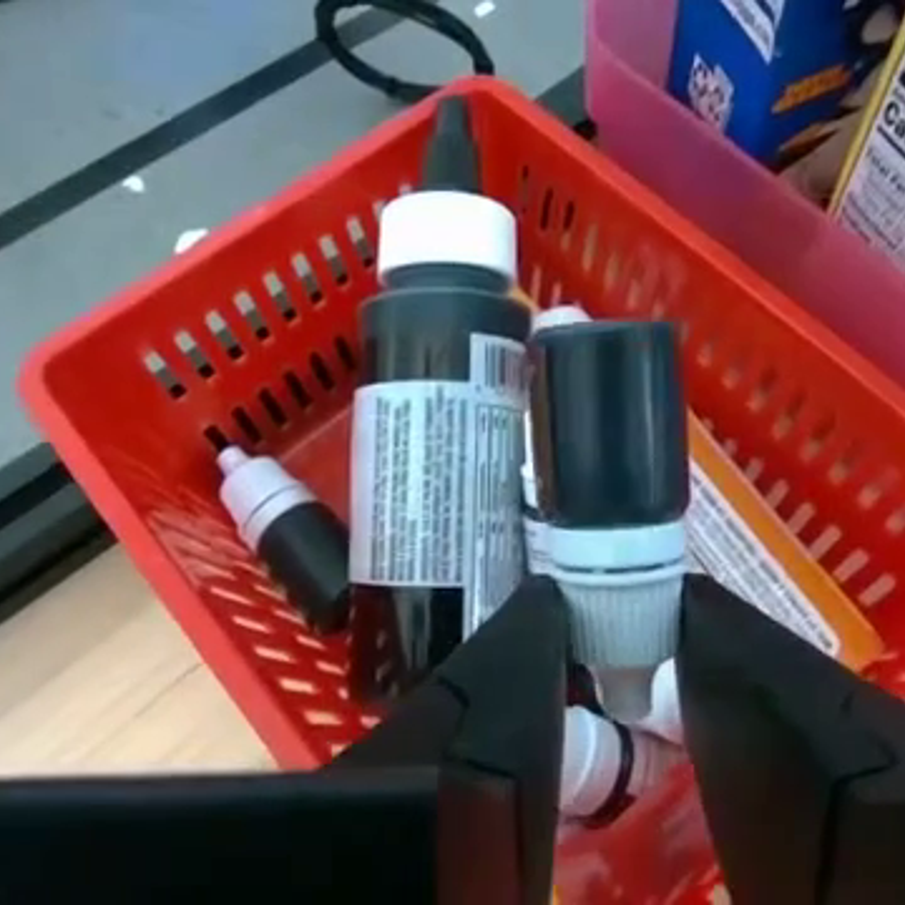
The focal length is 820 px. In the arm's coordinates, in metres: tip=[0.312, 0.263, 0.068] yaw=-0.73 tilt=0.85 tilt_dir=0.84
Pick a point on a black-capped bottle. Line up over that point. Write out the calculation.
Black-capped bottle: at (607, 478)
Going straight down, the gripper lands at: (614, 602)
Gap right in the image ~ -0.002 m
Gap up in the image ~ 0.008 m
Image right, in the arm's axes = (cos(yaw), sin(yaw)) = (cos(-0.73), sin(-0.73)) = (0.745, -0.667)
Image up, in the arm's axes = (-sin(yaw), cos(yaw)) = (0.667, 0.745)
Move = gap right * image right + gap up * image up = -0.002 * (0.745, -0.667) + 0.008 * (0.667, 0.745) = (0.004, 0.007) m
Target = tip + move = (0.312, 0.263) + (0.004, 0.007) = (0.316, 0.270) m
Length of the move = sqrt(0.004**2 + 0.007**2) = 0.008 m
Lined up to begin with (within 0.02 m)? 0.008 < 0.02, so yes
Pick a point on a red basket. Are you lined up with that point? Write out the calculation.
Red basket: at (232, 378)
Going straight down, the gripper lands at: (614, 602)
Gap right in the image ~ -0.074 m
Gap up in the image ~ 0.062 m
Image right, in the arm's axes = (cos(yaw), sin(yaw)) = (cos(-0.73), sin(-0.73)) = (0.745, -0.667)
Image up, in the arm's axes = (-sin(yaw), cos(yaw)) = (0.667, 0.745)
Move = gap right * image right + gap up * image up = -0.074 * (0.745, -0.667) + 0.062 * (0.667, 0.745) = (-0.014, 0.096) m
Target = tip + move = (0.312, 0.263) + (-0.014, 0.096) = (0.298, 0.359) m
Length of the move = sqrt((-0.014)**2 + 0.096**2) = 0.097 m
Lined up (within 0.02 m)? 0.097 >= 0.02, so no
